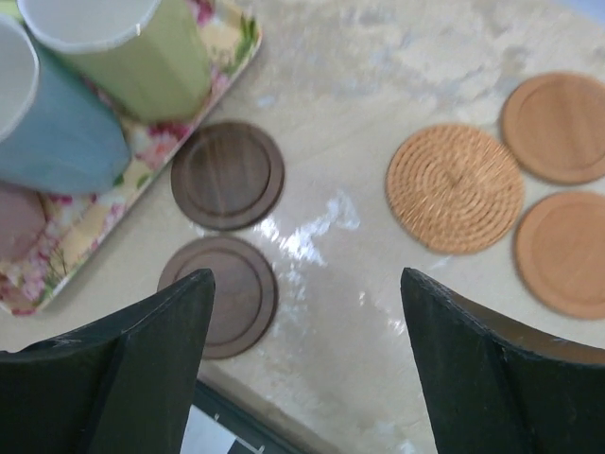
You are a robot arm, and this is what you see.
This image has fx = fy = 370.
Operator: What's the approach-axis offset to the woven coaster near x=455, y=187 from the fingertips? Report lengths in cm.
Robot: 11.9 cm
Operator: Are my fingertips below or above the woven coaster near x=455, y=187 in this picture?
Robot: below
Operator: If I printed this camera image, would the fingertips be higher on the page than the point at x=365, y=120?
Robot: no
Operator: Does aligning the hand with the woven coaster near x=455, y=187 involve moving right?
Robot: yes
